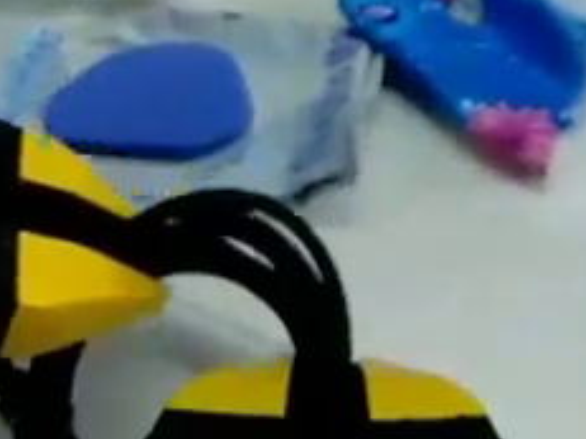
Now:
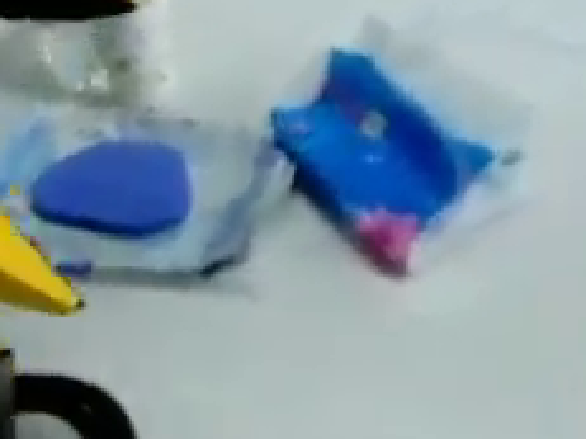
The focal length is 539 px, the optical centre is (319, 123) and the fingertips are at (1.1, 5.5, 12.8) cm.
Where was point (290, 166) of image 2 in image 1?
[375, 58]
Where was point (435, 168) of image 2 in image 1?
[556, 55]
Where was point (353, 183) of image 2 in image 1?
[459, 75]
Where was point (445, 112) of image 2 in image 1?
out of view
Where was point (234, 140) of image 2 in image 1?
[293, 33]
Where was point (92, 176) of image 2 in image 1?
[121, 92]
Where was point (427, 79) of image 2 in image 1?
out of view
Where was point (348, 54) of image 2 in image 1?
out of view
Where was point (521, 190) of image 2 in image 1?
out of view
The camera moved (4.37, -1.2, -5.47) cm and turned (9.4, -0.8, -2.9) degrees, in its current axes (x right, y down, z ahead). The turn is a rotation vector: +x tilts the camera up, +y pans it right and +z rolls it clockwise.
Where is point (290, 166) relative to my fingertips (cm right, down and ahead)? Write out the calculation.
In image 1: (375, 58)
Lens distortion: small
With the camera's turn undone = (375, 58) rotated by (-9.4, 0.8, 2.9) degrees = (383, 150)
Parallax in x = 383 - 290 = 93 px
Pixels from centre = 383 - 319 = 64 px
Depth = (focal length * move right - pixels from centre * move ahead) / parallax = (539 * 4.37 - 64 * (-5.47)) / 93 = (2355.43 - (-350.08)) / 93 = 2705.51 / 93 = 29.1 cm
Right of the camera = (x - centre x) * depth / focal length = (290 - 319) * 29.1 / 539 = -1.6 cm
Down from the camera = (y - centre y) * depth / focal length = (166 - 123) * 29.1 / 539 = 2.3 cm
Offset = (right, down, depth) - fingertips = (-1.6, 2.3, 29.1) - (1.1, 5.5, 12.8) = (-2.7, -3.2, 16.3) cm
Would closing now pinch that exact spot? no
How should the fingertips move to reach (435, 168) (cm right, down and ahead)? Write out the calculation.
In image 1: (556, 55)
Lens distortion: too large to triangulate
Depth: about 26.3 cm
Right of the camera = (x - centre x) * depth / focal length = (435 - 319) * 26.3 / 539 = 5.7 cm
Down from the camera = (y - centre y) * depth / focal length = (168 - 123) * 26.3 / 539 = 2.2 cm
Offset = (right, down, depth) - fingertips = (5.7, 2.2, 26.3) - (1.1, 5.5, 12.8) = (4.6, -3.3, 13.5) cm
Would closing now pinch that exact spot? no
